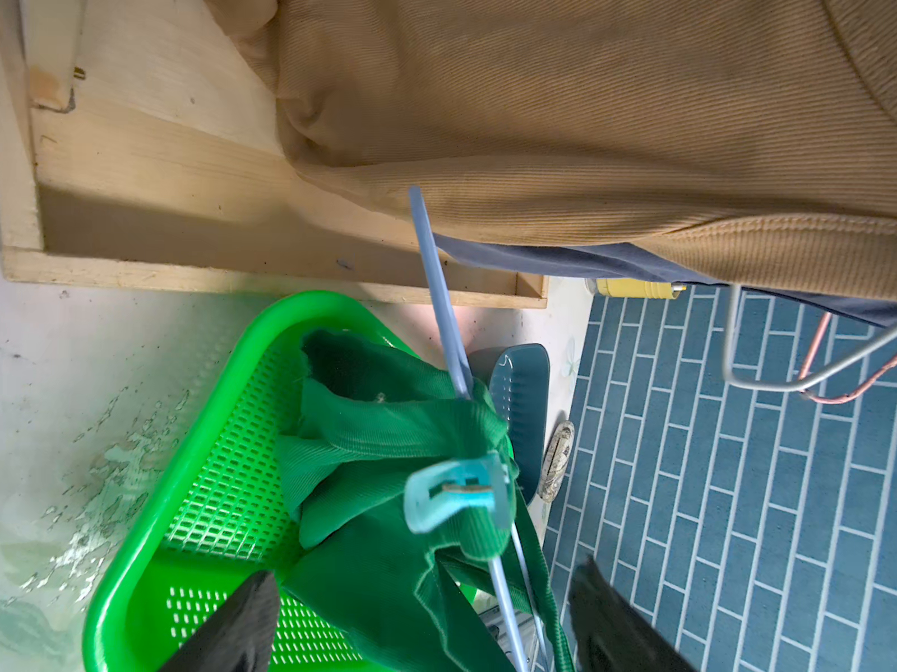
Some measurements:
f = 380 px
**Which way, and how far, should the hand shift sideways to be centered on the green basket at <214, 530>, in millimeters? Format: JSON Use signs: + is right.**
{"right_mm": -174}

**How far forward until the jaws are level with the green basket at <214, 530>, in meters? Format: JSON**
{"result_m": 0.163}

